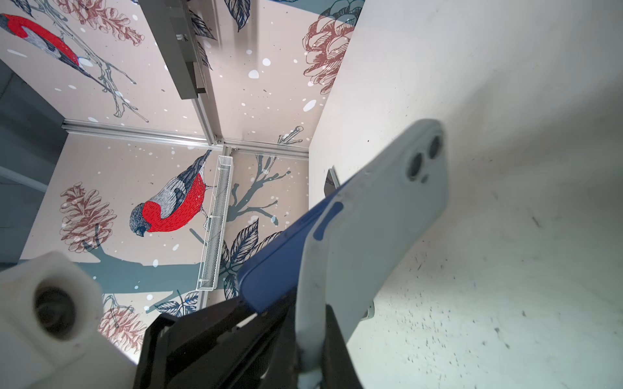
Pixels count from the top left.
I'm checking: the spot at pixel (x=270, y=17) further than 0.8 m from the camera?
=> no
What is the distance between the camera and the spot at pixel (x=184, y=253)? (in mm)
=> About 809 mm from the camera.
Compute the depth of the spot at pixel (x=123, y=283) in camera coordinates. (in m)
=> 0.742 m.
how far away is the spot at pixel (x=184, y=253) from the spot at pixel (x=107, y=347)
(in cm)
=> Just about 81.5 cm.
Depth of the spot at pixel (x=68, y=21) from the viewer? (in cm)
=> Estimated at 52.9 cm.
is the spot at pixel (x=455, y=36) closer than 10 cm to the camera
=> no
